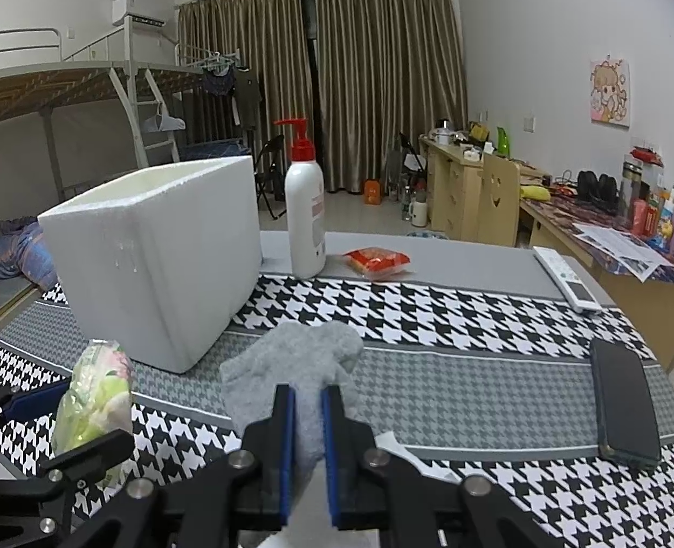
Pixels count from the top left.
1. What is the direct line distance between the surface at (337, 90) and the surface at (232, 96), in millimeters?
1151 mm
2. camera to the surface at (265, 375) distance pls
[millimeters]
144 mm
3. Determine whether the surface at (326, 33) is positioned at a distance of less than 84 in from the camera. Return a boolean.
False
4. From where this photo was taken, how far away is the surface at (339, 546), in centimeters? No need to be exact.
13 cm
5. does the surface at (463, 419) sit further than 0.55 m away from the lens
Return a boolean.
False
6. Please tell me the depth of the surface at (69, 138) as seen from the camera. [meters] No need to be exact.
1.94 m
